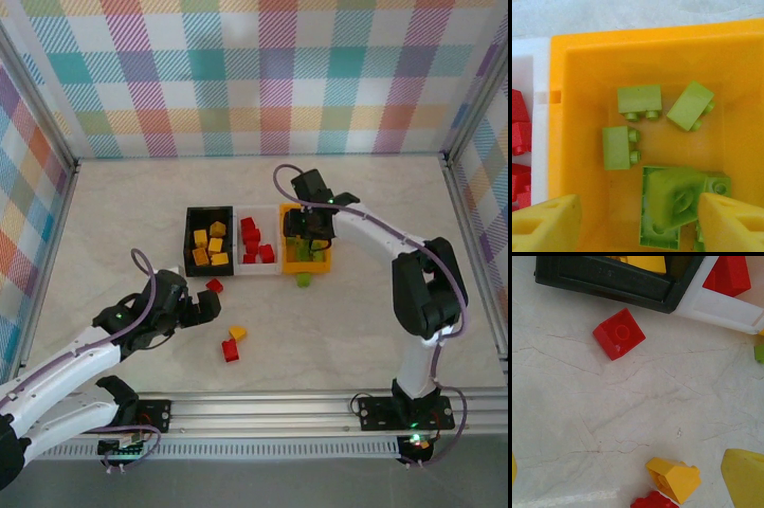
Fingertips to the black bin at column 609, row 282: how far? ~12.9 cm
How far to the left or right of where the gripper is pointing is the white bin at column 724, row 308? 10.7 cm to the right
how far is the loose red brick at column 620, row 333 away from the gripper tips ~11.2 cm
